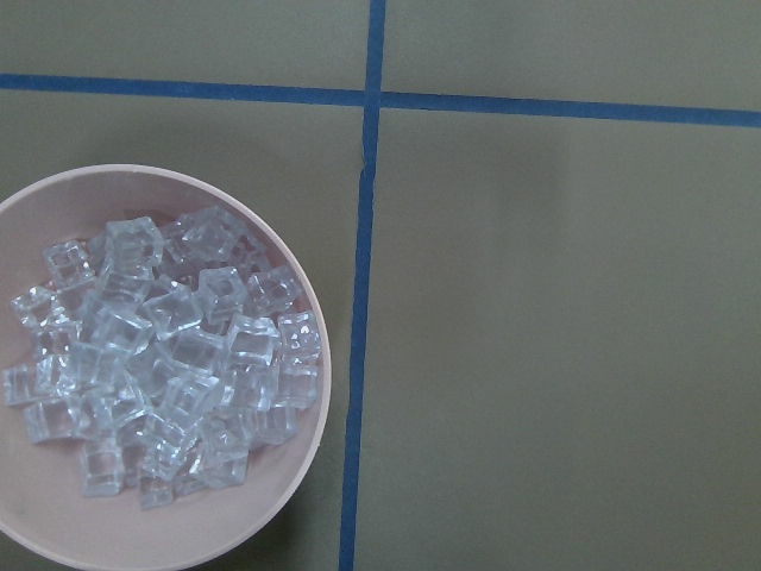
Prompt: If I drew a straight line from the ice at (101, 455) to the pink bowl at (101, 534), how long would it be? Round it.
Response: Around 4 centimeters

